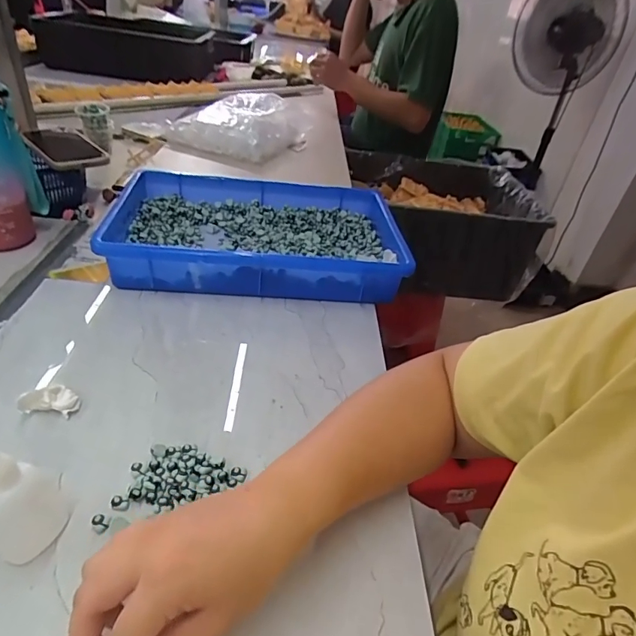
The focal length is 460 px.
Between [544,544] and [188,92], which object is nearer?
[544,544]

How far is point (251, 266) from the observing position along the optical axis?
529mm

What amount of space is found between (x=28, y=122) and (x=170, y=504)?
0.830 metres

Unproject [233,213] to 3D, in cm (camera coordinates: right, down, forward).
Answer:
(-13.1, -15.6, 70.6)

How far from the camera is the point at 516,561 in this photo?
26.3cm

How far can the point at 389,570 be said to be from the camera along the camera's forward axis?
0.998 feet

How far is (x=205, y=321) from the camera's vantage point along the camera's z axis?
1.678 ft

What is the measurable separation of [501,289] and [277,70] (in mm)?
1263

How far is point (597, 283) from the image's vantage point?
7.958 ft

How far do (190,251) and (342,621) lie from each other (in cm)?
38.7

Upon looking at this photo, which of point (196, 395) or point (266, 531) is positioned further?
point (196, 395)

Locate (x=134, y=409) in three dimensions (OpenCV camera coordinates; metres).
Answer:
(-0.162, 0.082, 0.393)

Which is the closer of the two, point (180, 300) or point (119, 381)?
point (119, 381)

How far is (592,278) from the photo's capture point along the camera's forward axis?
2.425 m

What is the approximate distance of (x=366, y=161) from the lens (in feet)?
4.729

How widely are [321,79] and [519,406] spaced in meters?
1.448

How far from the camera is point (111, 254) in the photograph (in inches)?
19.66

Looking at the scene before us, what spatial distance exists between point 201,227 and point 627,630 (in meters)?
0.634

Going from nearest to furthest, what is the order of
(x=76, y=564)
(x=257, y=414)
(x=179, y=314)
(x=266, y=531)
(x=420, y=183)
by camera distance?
(x=266, y=531) < (x=76, y=564) < (x=257, y=414) < (x=179, y=314) < (x=420, y=183)

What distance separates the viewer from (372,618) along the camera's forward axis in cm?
28.0

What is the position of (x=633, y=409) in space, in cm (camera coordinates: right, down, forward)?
(15.7, 4.7, 22.6)

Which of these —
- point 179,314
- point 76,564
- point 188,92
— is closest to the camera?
point 76,564

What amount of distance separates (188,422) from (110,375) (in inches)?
3.90
